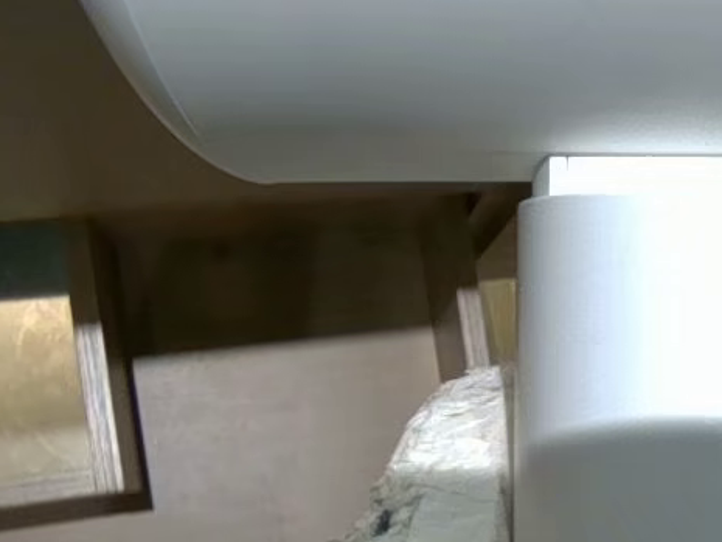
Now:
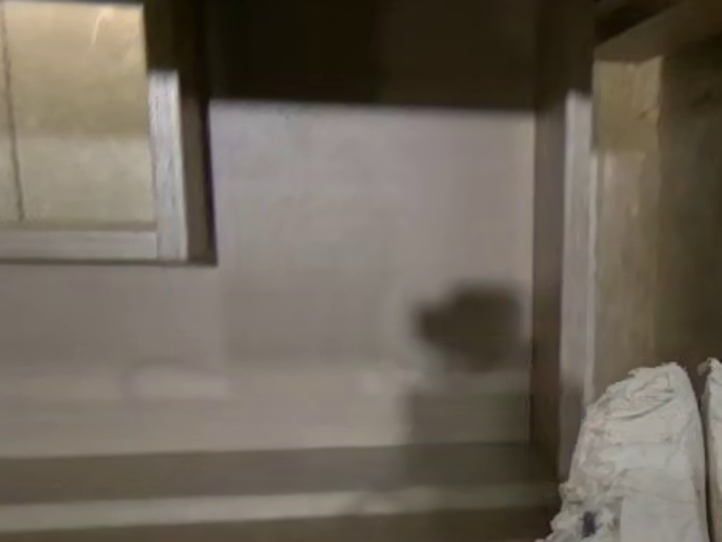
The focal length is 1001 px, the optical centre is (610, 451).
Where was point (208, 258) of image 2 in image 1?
[143, 500]
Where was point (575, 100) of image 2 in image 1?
[465, 297]
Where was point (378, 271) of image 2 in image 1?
[306, 492]
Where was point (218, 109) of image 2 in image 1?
[141, 366]
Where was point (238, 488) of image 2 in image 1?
out of view
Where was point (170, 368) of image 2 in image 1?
out of view
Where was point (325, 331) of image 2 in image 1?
out of view
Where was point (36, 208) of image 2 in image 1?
out of view
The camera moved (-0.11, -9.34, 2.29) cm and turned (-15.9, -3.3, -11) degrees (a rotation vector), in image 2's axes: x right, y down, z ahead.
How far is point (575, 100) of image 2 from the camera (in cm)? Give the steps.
Same point in image 1: (465, 297)
Lens distortion: small
With the camera's turn undone = (465, 297) rotated by (15.9, 3.3, 11) degrees = (576, -27)
Disparity in y = -27 − 100 = -127 px
Pixels from centre = -27 − 451 = -478 px
Depth = (focal length × move down − pixels from centre × move ahead) ÷ disparity = (1001 × (-9.34) − (-478) × 2.29) ÷ (-127) = (-9349.34 − (-1094.62)) ÷ (-127) = -8254.72 ÷ (-127) = 65.0 cm
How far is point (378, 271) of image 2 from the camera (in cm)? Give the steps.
Same point in image 1: (306, 492)
Lens distortion: small
With the camera's turn undone = (306, 492) rotated by (15.9, 3.3, 11) degrees = (383, 157)
Disparity in y = 157 − 271 = -114 px
Pixels from centre = 157 − 451 = -294 px
Depth = (focal length × move down − pixels from centre × move ahead) ÷ disparity = (1001 × (-9.34) − (-294) × 2.29) ÷ (-114) = (-9349.34 − (-673.26)) ÷ (-114) = -8676.08 ÷ (-114) = 76.1 cm
